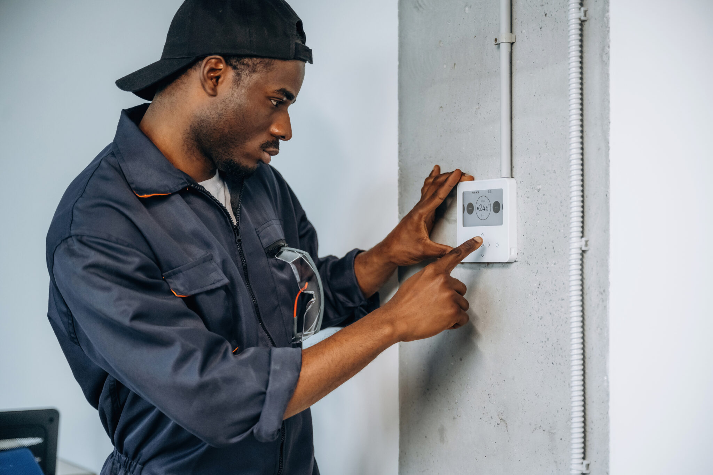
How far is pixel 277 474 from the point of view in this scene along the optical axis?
933 mm

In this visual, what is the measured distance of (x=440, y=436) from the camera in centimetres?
101

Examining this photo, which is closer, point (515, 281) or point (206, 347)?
point (206, 347)

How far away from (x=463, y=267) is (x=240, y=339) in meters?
0.42

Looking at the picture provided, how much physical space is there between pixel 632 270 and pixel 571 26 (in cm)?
37

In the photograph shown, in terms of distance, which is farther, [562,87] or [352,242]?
[352,242]

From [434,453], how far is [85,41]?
65.6 inches

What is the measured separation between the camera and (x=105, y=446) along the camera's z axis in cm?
181

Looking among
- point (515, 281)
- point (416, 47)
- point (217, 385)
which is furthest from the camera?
point (416, 47)

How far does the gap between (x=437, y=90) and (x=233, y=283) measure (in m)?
0.53

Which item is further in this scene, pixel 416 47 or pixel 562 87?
pixel 416 47

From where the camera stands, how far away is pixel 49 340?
71.1 inches

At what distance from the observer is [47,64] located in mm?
1762

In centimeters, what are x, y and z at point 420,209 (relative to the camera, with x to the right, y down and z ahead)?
(12, -5, 98)

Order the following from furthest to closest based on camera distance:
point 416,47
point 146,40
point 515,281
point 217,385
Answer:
point 146,40 → point 416,47 → point 515,281 → point 217,385

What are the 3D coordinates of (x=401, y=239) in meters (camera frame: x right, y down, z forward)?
(0.09, 0.00, 1.01)

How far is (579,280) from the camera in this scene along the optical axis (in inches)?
30.5

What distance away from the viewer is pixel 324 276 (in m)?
1.13

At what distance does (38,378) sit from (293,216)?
1297 millimetres

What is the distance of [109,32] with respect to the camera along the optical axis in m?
1.73

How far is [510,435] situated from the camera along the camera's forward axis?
88cm

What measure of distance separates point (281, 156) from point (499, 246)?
762 millimetres

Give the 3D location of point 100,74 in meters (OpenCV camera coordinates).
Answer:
(-0.85, -0.54, 1.74)
